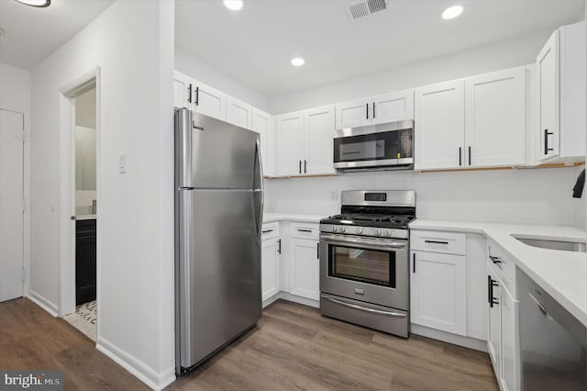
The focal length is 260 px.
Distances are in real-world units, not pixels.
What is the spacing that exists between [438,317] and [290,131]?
8.20ft

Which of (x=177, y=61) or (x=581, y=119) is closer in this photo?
(x=581, y=119)

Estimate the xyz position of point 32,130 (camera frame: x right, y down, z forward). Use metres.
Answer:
(-3.00, -0.74, 3.04)

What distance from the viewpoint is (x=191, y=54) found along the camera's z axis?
9.18 feet

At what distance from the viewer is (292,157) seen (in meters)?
3.36

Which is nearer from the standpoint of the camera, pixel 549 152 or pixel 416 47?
pixel 549 152

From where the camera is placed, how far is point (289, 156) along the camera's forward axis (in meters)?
3.38

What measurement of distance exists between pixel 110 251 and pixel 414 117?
9.50 ft

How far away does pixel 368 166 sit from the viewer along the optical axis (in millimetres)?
2805

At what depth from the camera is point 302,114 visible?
3.26 meters

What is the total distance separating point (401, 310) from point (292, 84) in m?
2.92

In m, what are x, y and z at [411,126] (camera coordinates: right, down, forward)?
(1.15, -0.68, 2.58)

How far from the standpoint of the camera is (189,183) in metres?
1.74

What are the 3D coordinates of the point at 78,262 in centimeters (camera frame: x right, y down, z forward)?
(-234, 73, 287)

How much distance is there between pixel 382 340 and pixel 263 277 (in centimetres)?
124

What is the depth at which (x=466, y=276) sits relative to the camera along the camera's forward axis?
2096mm

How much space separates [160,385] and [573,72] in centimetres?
319

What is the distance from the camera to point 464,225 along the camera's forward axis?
226cm

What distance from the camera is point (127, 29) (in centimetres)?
187

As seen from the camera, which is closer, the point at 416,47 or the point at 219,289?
the point at 219,289

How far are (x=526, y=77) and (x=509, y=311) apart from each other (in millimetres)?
1884
